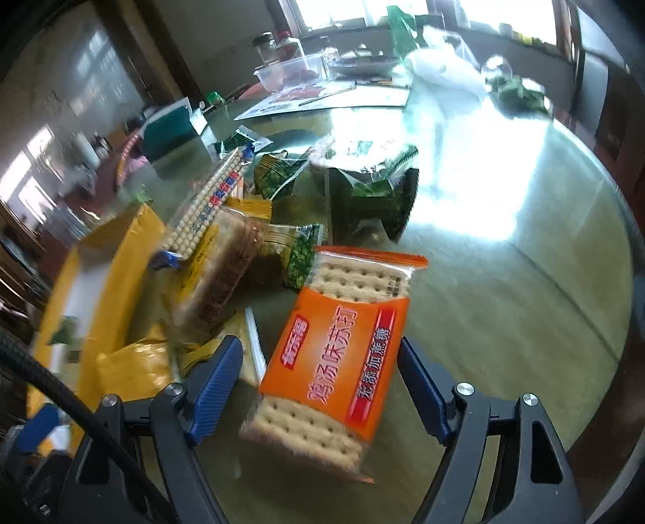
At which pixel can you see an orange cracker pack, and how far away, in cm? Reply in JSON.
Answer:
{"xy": [338, 354], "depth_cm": 10.6}

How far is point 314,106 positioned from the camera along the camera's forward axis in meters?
0.33

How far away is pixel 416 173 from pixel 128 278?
0.817 feet

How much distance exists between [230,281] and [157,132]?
48.9 centimetres

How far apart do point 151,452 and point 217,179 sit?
0.23m

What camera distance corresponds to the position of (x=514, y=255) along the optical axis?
14.8cm

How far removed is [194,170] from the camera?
1.092ft

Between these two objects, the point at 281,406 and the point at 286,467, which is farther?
the point at 286,467

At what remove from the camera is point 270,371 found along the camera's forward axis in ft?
0.35

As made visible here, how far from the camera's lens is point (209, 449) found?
0.13 m

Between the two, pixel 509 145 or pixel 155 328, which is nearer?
pixel 155 328

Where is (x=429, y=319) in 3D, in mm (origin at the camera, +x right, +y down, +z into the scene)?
(71, 30, 147)

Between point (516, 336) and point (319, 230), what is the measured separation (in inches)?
6.02

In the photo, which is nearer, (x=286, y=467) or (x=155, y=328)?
(x=286, y=467)

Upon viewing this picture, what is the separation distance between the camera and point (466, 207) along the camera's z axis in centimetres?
18.0

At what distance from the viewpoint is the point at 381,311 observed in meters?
0.11

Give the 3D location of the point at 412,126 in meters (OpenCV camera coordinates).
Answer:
(0.112, -0.178, 0.249)

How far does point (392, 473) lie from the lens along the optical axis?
0.10m
